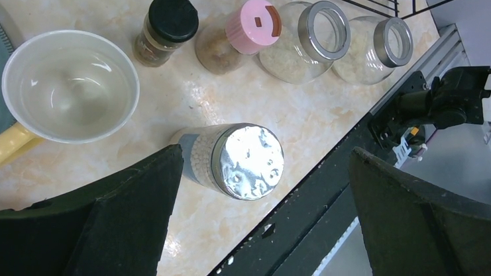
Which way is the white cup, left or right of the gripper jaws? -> left
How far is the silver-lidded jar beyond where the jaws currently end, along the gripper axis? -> 2.9 cm or so.
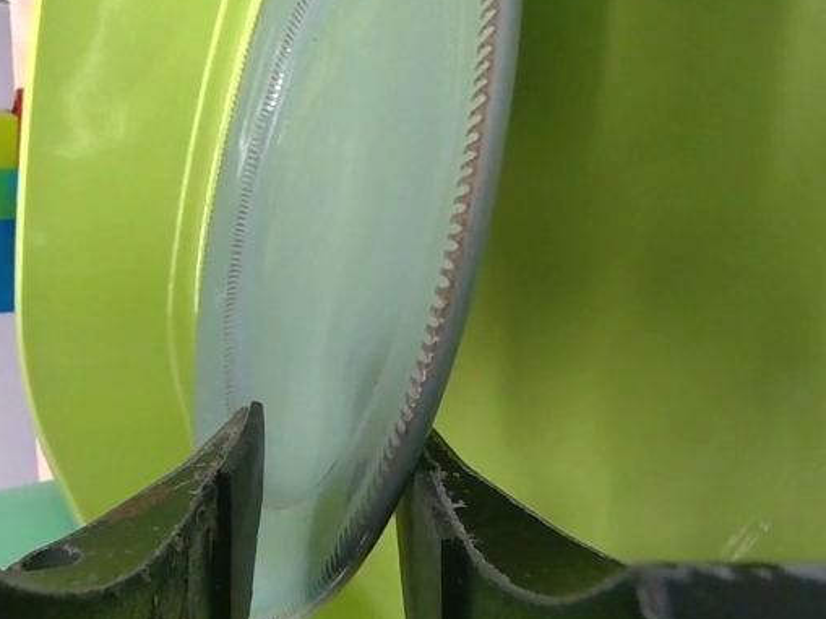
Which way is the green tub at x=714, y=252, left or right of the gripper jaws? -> right
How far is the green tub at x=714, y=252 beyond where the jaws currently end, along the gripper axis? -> 3.3 cm or so.
